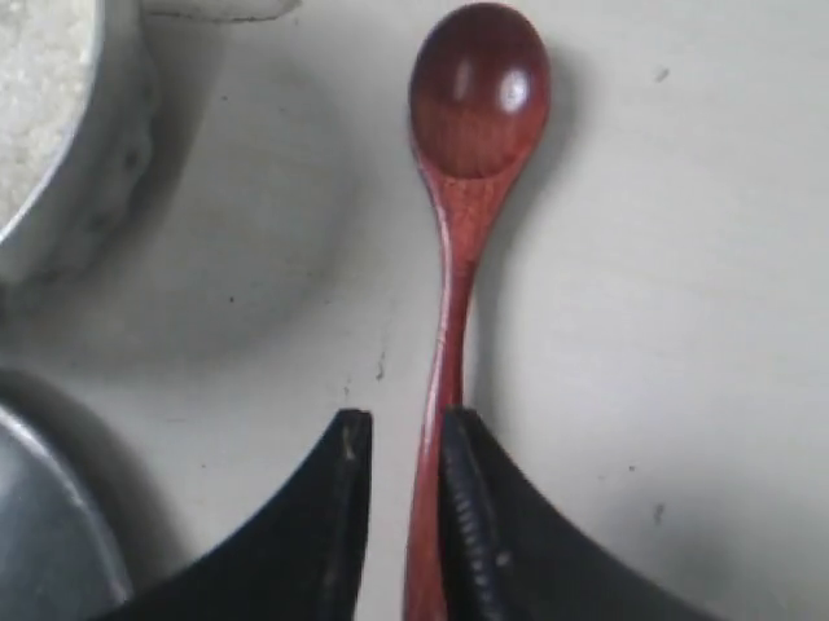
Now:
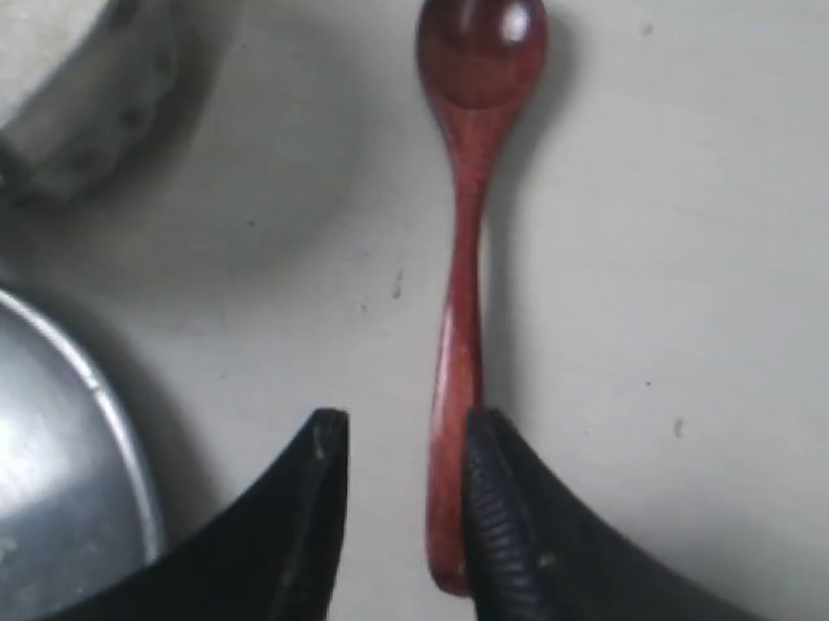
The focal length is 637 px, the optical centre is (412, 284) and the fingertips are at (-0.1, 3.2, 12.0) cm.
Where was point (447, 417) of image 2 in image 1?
[426, 515]
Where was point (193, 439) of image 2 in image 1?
[174, 527]
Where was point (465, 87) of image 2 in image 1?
[459, 153]
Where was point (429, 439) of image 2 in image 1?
[407, 542]
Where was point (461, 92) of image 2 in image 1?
[455, 159]
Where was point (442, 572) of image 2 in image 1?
out of view
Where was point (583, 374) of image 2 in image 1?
[568, 459]
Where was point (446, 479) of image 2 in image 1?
[422, 581]
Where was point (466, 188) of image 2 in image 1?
[456, 269]
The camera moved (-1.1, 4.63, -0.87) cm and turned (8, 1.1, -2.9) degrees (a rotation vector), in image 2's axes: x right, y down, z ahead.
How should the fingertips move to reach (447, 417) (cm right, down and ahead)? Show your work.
Match in image 1: (426, 515)
Lens distortion: small
Without the rotation = (426, 515) rotated by (-8, -1.1, 2.9) degrees = (399, 622)
Shift in y = 622 − 417 = 205 px
Pixels from centre = 622 − 284 = 338 px
Depth = (focal length × move down − pixels from centre × move ahead) / shift = (637 × 4.63 − 338 × (-0.87)) / 205 = (2949.31 − (-294.06)) / 205 = 3243.37 / 205 = 15.8 cm
Right of the camera = (x − centre x) × depth / focal length = (447 − 412) × 15.8 / 637 = 0.9 cm
Down from the camera = (y − centre y) × depth / focal length = (417 − 284) × 15.8 / 637 = 3.3 cm
From the fingertips = (right, down, depth) − fingertips = (0.9, 3.3, 15.8) − (-0.1, 3.2, 12.0) = (1.0, 0.1, 3.8) cm
Is that point where the fingertips would close? no
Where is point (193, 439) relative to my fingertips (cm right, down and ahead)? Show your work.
Match in image 1: (174, 527)
Lens distortion: small
Without the rotation = (174, 527) rotated by (-8, -1.1, 2.9) degrees = (128, 624)
Shift in y = 624 − 439 = 185 px
Pixels from centre = 624 − 284 = 340 px
Depth = (focal length × move down − pixels from centre × move ahead) / shift = (637 × 4.63 − 340 × (-0.87)) / 185 = (2949.31 − (-295.8)) / 185 = 3245.11 / 185 = 17.5 cm
Right of the camera = (x − centre x) × depth / focal length = (193 − 412) × 17.5 / 637 = -6.0 cm
Down from the camera = (y − centre y) × depth / focal length = (439 − 284) × 17.5 / 637 = 4.3 cm
From the fingertips = (right, down, depth) − fingertips = (-6.0, 4.3, 17.5) − (-0.1, 3.2, 12.0) = (-5.9, 1.1, 5.5) cm
Is that point where the fingertips would close? no
